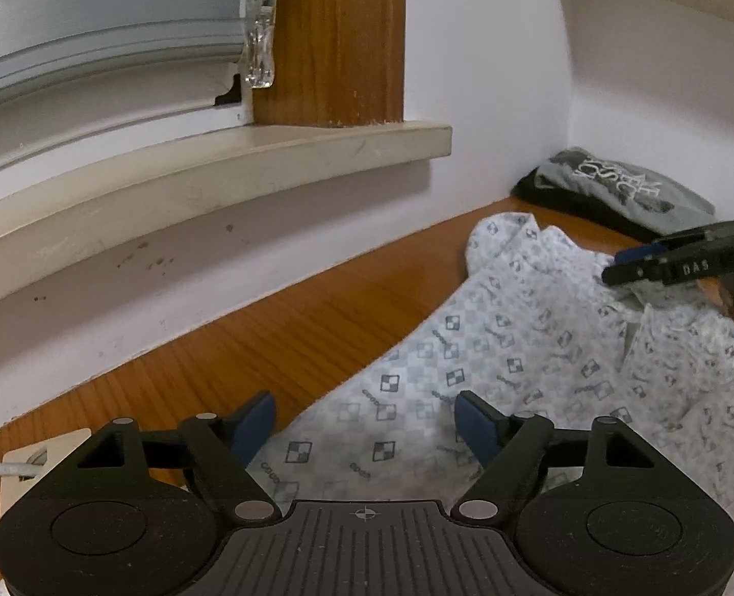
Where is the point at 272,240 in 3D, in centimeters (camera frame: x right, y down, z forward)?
(-6.7, -4.1, 26.3)

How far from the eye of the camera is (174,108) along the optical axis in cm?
25.4

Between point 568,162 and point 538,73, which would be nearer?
point 538,73

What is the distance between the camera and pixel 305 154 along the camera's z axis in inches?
8.28

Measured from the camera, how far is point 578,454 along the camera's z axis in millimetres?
82

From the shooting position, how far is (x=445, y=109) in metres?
0.346

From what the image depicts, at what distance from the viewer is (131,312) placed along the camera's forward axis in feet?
0.660

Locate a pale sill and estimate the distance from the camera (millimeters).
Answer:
(215, 171), 174 millimeters

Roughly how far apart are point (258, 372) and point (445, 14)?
351mm

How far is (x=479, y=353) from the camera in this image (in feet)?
0.651

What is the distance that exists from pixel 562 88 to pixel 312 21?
1.872ft

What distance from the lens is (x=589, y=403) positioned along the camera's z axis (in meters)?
0.165

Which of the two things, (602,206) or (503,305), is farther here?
(602,206)

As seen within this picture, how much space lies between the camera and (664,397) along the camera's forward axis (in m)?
0.168

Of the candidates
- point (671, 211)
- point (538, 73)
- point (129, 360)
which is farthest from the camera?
point (538, 73)

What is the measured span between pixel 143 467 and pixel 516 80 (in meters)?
0.558

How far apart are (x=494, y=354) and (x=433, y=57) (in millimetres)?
275

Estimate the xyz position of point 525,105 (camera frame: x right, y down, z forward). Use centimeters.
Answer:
(23.2, -28.3, 47.8)
